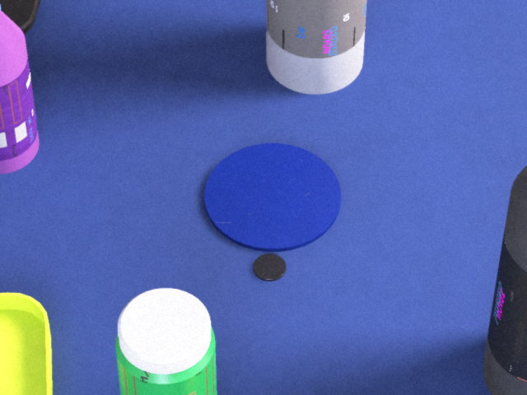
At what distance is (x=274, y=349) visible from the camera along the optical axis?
1.309m

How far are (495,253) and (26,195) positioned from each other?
1.136 feet

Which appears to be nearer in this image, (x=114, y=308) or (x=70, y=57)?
(x=114, y=308)

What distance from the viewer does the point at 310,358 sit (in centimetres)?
130.4

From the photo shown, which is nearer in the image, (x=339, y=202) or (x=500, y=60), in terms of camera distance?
(x=339, y=202)

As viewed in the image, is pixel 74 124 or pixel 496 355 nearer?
pixel 496 355

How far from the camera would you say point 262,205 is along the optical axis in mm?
1386

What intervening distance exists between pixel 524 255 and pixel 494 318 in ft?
0.301

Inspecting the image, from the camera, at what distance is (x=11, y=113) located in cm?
136.5

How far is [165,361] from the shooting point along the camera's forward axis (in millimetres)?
1128

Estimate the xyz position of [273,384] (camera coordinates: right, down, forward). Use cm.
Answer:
(0.7, 12.8, 129.0)

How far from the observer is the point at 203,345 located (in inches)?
44.78

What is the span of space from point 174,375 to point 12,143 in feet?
1.039

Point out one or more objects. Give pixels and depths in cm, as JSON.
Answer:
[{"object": "jar", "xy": [165, 346], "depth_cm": 113.4}]

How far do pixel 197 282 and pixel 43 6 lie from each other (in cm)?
30.6

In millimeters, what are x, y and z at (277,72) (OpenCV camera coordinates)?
(11, -97, 1462)

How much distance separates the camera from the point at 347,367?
1.299 m

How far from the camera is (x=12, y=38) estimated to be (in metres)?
1.331
